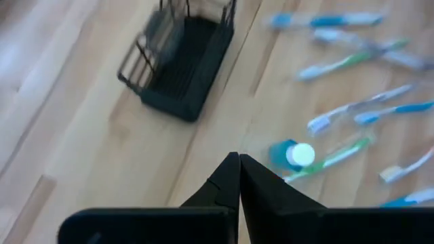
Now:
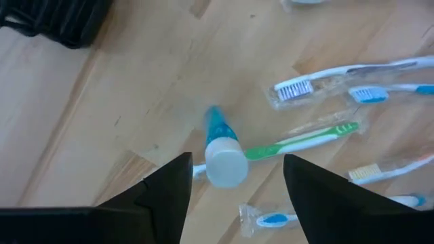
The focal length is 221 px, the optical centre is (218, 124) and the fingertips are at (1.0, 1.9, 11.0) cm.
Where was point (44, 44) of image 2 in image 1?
[170, 126]
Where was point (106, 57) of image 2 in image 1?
[204, 129]
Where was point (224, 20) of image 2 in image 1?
[267, 95]
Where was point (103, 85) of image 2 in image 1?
[205, 143]
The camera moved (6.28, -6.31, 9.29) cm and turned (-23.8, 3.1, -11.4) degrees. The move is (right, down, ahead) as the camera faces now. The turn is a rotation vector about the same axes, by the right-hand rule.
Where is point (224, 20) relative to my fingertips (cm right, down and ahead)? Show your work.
In image 1: (267, 95)
Lens distortion: small
With the camera's turn undone = (267, 95) rotated by (23.8, -3.1, 11.4) degrees = (276, 3)
Shift in x = 276 - 224 = 52 px
Pixels from centre = 276 - 218 = 58 px
Depth = (focal length * move right - pixels from centre * move ahead) / shift = (221 * 6.28 - 58 * 9.29) / 52 = (1387.88 - 538.82) / 52 = 849.06 / 52 = 16.3 cm
Right of the camera = (x - centre x) * depth / focal length = (224 - 218) * 16.3 / 221 = 0.4 cm
Down from the camera = (y - centre y) * depth / focal length = (20 - 124) * 16.3 / 221 = -7.7 cm
From the fingertips = (right, down, depth) - fingertips = (0.4, -7.7, 16.3) - (1.0, 1.9, 11.0) = (-0.6, -9.6, 5.3) cm
Between the fingers? no
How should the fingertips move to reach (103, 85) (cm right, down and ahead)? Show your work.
In image 1: (205, 143)
Lens distortion: small
With the camera's turn undone = (205, 143) rotated by (23.8, -3.1, 11.4) degrees = (198, 44)
Shift in x = 198 - 103 = 95 px
Pixels from centre = 198 - 218 = -20 px
Depth = (focal length * move right - pixels from centre * move ahead) / shift = (221 * 6.28 - (-20) * 9.29) / 95 = (1387.88 - (-185.8)) / 95 = 1573.68 / 95 = 16.6 cm
Right of the camera ≈ -8.8 cm
Down from the camera ≈ -3.0 cm
From the fingertips = (right, down, depth) - fingertips = (-8.8, -3.0, 16.6) - (1.0, 1.9, 11.0) = (-9.8, -4.9, 5.6) cm
Between the fingers? no
